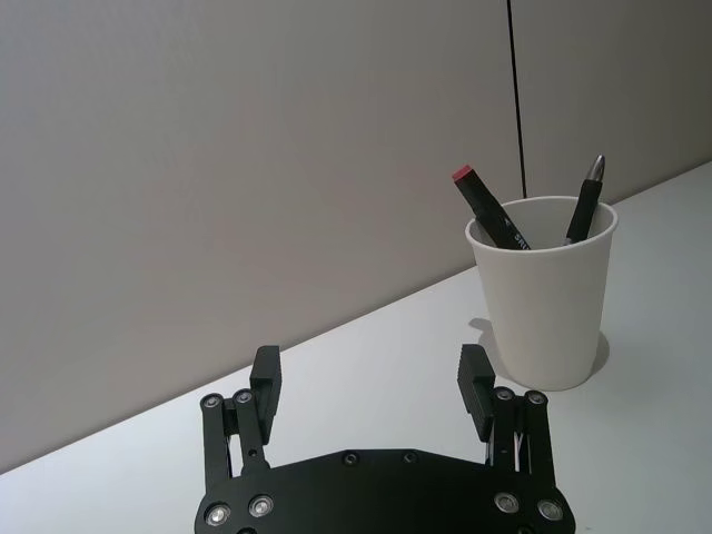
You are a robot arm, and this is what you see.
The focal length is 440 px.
<question>Please tell me the depth of the marker at (x=490, y=208) as seen from the camera.
Options: 291 mm | 437 mm</question>
<answer>291 mm</answer>
<question>Let me know the depth of the pen holder at (x=544, y=292).
Options: 252 mm | 382 mm</question>
<answer>252 mm</answer>
<question>The grey-tipped pen at (x=584, y=201) or point (x=223, y=172): which one is farther away from the camera?
Options: the grey-tipped pen at (x=584, y=201) | point (x=223, y=172)</question>
<answer>point (x=223, y=172)</answer>
